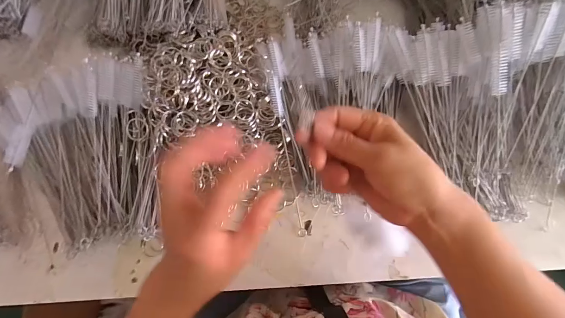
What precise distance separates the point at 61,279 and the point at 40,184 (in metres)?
0.112

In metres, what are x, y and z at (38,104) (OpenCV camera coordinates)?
(-0.281, -0.063, 0.342)

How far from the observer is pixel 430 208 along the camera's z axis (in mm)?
217

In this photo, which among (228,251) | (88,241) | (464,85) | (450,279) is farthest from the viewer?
(464,85)

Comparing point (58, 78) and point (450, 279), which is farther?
point (58, 78)

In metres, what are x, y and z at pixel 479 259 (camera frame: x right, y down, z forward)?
(0.150, 0.076, 0.226)

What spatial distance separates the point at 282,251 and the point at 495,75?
0.315 metres

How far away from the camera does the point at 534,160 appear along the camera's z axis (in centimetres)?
37.9

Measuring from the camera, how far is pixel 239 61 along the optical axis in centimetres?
37.3

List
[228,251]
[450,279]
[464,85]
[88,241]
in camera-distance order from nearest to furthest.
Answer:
[228,251] < [450,279] < [88,241] < [464,85]

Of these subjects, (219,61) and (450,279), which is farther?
(219,61)

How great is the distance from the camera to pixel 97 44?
15.98 inches

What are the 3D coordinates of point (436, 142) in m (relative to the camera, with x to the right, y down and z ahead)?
(0.191, -0.021, 0.369)

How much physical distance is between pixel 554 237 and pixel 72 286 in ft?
1.947

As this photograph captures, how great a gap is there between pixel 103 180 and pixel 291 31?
29.0cm

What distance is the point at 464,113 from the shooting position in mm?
366

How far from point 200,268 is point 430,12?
1.462ft

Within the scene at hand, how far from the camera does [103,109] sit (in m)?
0.340

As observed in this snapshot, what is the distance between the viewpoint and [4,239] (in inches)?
12.96

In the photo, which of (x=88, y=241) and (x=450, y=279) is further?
(x=88, y=241)

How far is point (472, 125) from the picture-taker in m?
0.367

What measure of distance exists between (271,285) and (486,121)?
12.84 inches

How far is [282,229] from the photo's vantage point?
0.366 meters
